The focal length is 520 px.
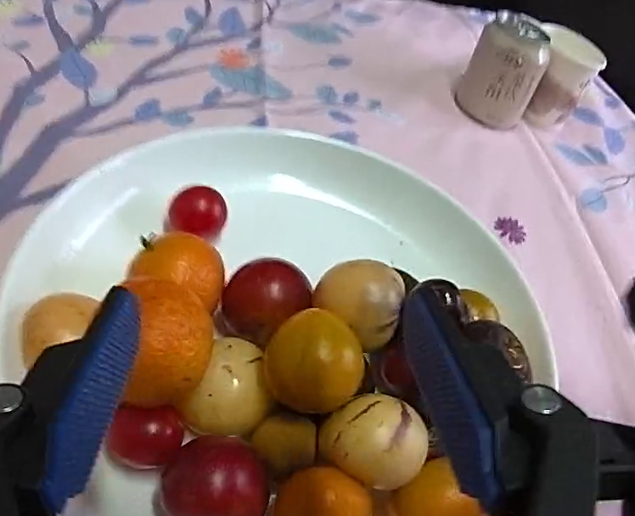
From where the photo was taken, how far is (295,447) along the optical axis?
0.606 feet

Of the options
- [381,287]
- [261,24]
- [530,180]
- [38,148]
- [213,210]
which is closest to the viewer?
[381,287]

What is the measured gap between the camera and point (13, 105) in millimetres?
299

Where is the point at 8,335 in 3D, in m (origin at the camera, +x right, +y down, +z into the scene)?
(-0.121, 0.036, 0.181)

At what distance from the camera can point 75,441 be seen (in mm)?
79

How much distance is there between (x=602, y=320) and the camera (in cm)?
31.4

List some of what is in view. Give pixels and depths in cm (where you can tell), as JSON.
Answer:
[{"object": "yellow-orange fruit", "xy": [315, 358], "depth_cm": 18.3}, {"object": "orange", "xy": [171, 350], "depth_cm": 16.7}, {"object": "dark purple fruit", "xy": [500, 345]}, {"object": "white plate", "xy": [279, 169], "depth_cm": 30.1}]

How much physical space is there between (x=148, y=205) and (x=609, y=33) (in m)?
1.375

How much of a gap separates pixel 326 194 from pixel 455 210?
7.7 cm

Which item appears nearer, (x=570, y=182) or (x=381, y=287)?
(x=381, y=287)

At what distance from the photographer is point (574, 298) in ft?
1.060

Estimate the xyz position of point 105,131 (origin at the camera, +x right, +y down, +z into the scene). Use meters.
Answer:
(-0.137, -0.080, 0.311)

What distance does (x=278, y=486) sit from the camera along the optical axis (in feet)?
0.594

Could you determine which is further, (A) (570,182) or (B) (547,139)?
(B) (547,139)

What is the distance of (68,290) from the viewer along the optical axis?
0.719 ft

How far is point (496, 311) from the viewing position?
247mm

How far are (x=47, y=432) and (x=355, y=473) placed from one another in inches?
5.02

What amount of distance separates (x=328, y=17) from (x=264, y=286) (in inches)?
14.48
